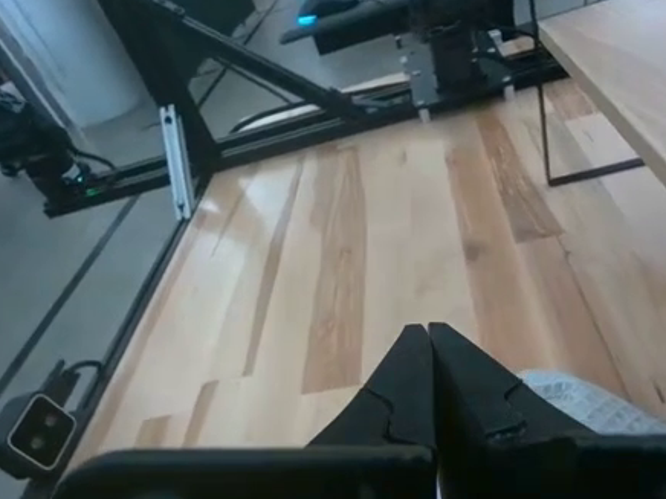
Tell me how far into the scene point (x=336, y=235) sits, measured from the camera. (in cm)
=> Around 50.2 cm.
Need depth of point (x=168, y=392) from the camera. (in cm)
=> Around 41.0 cm.
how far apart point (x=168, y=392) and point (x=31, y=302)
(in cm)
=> Around 234.9 cm.
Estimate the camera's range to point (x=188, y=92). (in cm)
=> Around 66.5 cm.
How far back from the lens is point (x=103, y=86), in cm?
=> Around 394.4 cm.
